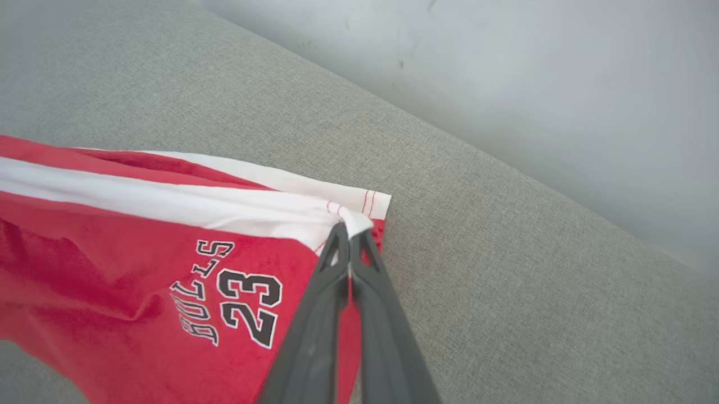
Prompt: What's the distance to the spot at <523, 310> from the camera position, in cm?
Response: Looks like 17.6 cm.

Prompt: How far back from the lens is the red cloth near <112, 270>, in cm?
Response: Somewhere near 16.8 cm.

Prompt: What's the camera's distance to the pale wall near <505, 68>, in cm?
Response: Roughly 26.1 cm.

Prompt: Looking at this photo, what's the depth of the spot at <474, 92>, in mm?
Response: About 306 mm from the camera.

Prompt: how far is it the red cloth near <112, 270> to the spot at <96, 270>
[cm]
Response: My estimate is 1.1 cm.

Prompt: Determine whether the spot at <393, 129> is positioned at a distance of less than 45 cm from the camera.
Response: yes

